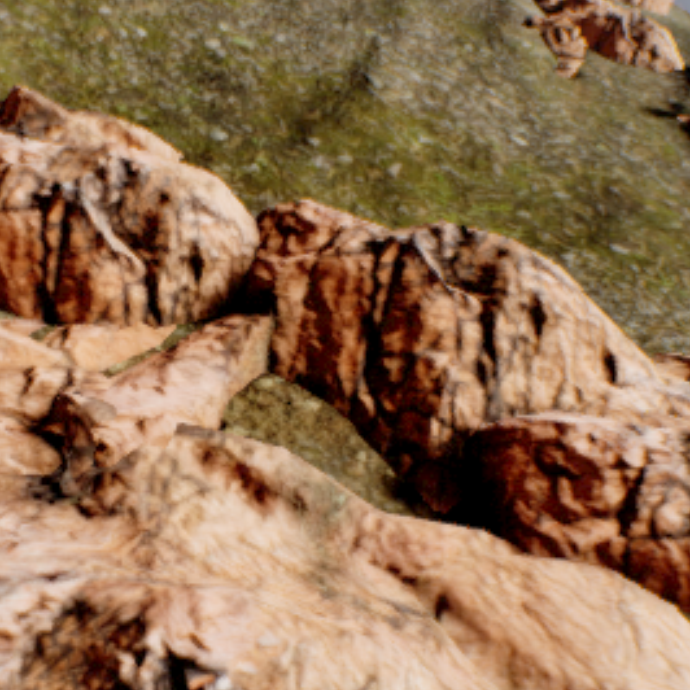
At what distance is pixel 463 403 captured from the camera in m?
37.2

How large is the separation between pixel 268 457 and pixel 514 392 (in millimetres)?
12984

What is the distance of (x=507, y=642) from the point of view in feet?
90.3

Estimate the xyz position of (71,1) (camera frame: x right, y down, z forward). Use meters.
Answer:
(-21.49, -26.71, 63.41)

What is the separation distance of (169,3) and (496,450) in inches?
2046

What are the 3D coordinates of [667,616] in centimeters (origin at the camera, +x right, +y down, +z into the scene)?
(1046, 919, 3003)

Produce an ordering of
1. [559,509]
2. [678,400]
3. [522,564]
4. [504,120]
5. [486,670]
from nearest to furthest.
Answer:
1. [486,670]
2. [522,564]
3. [559,509]
4. [678,400]
5. [504,120]

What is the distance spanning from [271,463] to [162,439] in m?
4.16

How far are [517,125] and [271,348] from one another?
1557 inches

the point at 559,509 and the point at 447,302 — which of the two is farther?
the point at 447,302

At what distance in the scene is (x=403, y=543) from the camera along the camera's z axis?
102ft

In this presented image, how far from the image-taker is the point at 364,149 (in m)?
59.7

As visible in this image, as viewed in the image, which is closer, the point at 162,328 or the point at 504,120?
the point at 162,328

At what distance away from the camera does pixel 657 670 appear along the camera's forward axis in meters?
27.9

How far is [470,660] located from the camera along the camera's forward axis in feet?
89.4

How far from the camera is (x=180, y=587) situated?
21293 millimetres

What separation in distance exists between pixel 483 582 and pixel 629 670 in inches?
193

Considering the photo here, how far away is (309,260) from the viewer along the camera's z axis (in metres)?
41.2

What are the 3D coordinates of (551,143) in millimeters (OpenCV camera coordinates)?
(15039, -15245, 69654)

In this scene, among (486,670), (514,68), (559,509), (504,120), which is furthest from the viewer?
(514,68)

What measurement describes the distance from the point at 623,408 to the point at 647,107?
46288 millimetres

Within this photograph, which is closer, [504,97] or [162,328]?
[162,328]

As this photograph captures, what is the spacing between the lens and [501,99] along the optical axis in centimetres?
7267
